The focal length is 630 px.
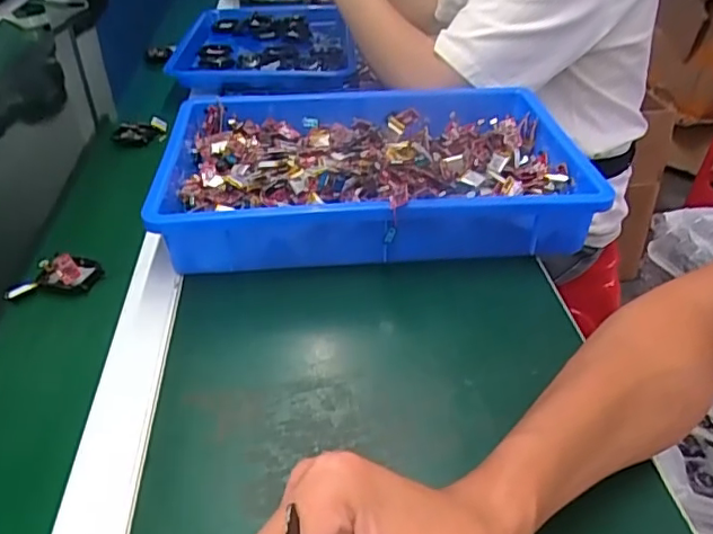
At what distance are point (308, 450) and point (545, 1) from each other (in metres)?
0.55

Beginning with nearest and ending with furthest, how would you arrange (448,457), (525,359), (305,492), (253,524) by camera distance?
1. (305,492)
2. (253,524)
3. (448,457)
4. (525,359)

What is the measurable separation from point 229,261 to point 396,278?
13.6cm

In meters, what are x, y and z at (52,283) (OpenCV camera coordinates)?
(-0.246, 0.013, 0.509)

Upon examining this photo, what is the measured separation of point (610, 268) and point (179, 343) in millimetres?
784

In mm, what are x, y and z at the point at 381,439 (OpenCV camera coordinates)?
(16, 106, 385)

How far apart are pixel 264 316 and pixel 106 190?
13.27 inches

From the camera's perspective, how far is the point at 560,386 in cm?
34.6

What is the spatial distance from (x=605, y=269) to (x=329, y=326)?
0.69 m

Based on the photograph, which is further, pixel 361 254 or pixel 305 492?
pixel 361 254

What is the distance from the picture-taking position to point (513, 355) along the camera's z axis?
1.445 ft

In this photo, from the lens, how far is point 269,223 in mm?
475

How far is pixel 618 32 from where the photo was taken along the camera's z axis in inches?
29.67

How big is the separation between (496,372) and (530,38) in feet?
1.44

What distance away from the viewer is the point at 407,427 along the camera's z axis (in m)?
0.39

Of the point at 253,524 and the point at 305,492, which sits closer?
the point at 305,492

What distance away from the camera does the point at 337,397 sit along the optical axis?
411 mm

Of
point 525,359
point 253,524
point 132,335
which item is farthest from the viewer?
point 132,335

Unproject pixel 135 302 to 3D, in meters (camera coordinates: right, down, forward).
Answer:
(-0.171, 0.028, 0.489)

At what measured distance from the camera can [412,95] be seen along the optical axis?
0.66m

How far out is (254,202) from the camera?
0.51 meters

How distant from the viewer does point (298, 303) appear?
0.50 metres
